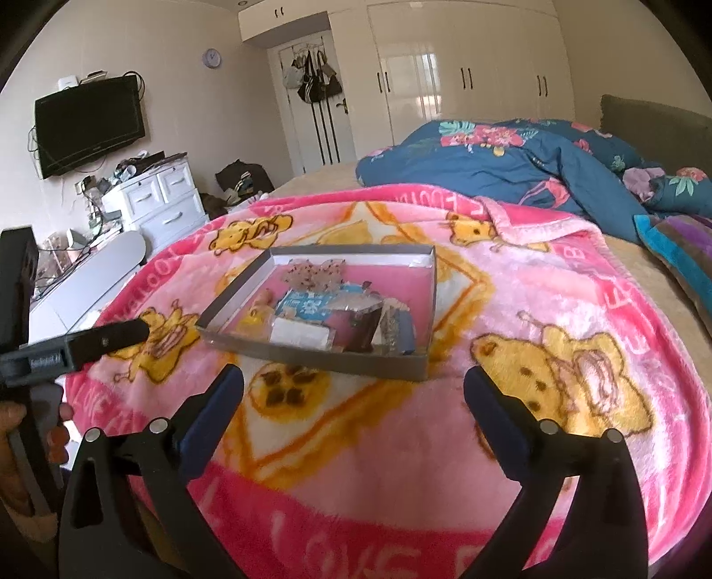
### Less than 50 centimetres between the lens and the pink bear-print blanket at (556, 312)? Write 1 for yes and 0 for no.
1

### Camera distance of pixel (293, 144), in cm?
about 314.2 centimetres

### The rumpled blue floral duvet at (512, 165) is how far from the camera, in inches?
about 20.3 inches

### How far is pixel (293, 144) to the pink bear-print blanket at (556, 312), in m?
about 3.624 metres

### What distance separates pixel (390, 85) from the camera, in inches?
about 80.7 inches

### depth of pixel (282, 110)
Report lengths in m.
about 2.854 metres

